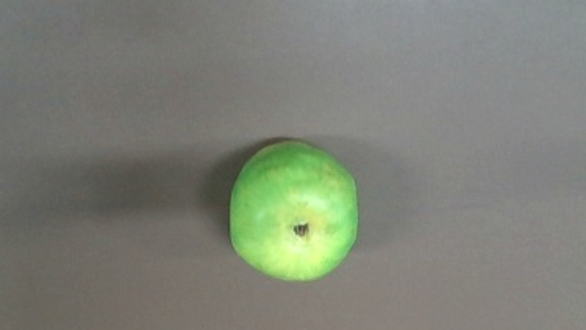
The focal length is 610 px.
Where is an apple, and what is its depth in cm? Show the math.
Position in the image: (294, 202)
Endpoints: (293, 139), (293, 280)
Size in the image = 280 - 139 = 141 px
Actual size ~ 8.3 cm
Depth = focal length * actual size / size in the image = 610 * 8.3 / 141 = 35.9 cm
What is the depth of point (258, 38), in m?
0.356
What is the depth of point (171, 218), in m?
0.398
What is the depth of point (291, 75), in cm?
36.5
